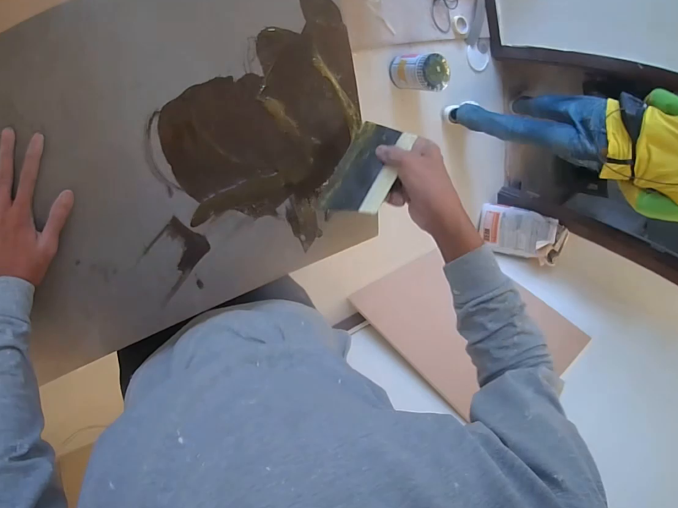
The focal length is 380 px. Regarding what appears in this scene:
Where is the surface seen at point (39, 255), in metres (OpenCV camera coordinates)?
(-0.338, -0.003, 0.325)

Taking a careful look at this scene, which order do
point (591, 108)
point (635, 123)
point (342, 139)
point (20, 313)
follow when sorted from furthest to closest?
point (591, 108) > point (635, 123) > point (342, 139) > point (20, 313)

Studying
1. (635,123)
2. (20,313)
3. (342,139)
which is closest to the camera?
(20,313)

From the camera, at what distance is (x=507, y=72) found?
176.5 cm

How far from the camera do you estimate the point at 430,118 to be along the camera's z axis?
1.694 meters

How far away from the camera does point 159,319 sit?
1.519ft

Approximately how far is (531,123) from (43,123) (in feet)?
5.836

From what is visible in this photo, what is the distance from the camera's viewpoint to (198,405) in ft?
0.982

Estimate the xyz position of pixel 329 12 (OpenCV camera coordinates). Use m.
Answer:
(-0.008, -0.323, 0.424)

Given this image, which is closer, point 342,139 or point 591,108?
point 342,139

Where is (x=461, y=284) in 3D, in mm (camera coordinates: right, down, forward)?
(138, 34, 407)

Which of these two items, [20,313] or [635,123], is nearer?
[20,313]

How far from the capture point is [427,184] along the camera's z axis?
39.5 centimetres

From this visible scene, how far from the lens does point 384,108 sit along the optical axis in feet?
4.923

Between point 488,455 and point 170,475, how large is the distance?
8.92 inches

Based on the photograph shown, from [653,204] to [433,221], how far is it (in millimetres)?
1379

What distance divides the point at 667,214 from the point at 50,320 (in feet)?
6.191

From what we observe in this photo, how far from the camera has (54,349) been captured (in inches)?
15.08

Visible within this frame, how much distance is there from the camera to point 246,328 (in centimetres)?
49.4

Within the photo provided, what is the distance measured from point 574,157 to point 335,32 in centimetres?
133.8

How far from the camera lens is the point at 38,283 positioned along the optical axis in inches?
13.16

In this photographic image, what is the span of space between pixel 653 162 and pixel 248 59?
4.716 ft
